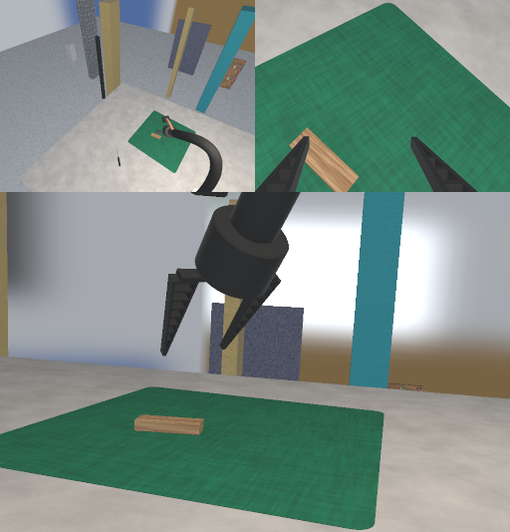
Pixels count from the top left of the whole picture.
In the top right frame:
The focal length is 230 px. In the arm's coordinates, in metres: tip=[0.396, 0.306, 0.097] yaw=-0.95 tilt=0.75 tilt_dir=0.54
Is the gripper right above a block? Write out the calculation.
Block: pixel (327, 164)
Spot straight below the gripper: (349, 164)
Offset right in the image ≈ -0.022 m
Offset up in the image ≈ -0.003 m
Image right, in the arm's axes = (cos(yaw), sin(yaw)) = (cos(-0.95), sin(-0.95)) = (0.582, -0.813)
Image up, in the arm's axes = (-sin(yaw), cos(yaw)) = (0.813, 0.582)
Move = offset right × image right + offset up × image up = -0.022 × (0.582, -0.813) + (-0.003) × (0.813, 0.582) = (-0.015, 0.016) m
New position = tip + move = (0.396, 0.306) + (-0.015, 0.016) = (0.381, 0.322) m
Distance to move = √((-0.015)² + 0.016²) = 0.022 m
Lined up (within 0.02 m)? 0.022 ≥ 0.02, so no
